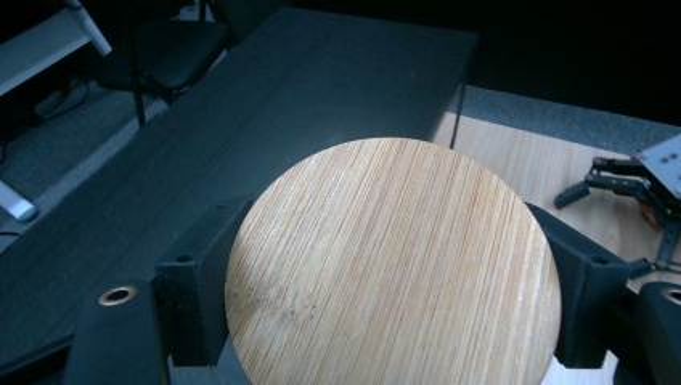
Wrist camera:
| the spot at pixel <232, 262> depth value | 79 mm |
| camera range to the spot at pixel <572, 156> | 539 mm |
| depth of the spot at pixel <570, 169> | 524 mm |
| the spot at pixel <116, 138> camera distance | 1629 mm |
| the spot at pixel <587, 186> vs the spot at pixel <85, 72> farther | the spot at pixel <85, 72> |
